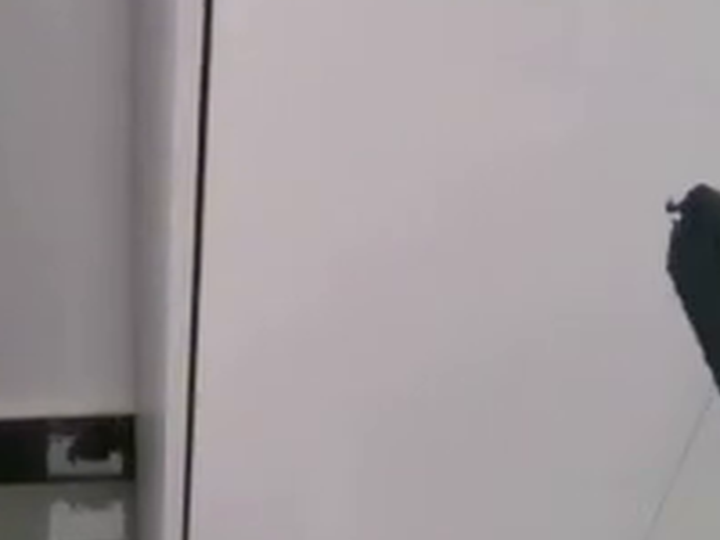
Need the farther of pixel (37,243) and pixel (340,52) from the camera.
pixel (37,243)
Could you estimate how far pixel (538,153) is from the camera?
0.440 m
What's the depth to pixel (523,63)?
0.414 m
please estimate depth for pixel (448,27)
0.398 m
Depth estimate for pixel (253,27), please.
0.385 m
Report the depth value at pixel (513,268).
0.473 m
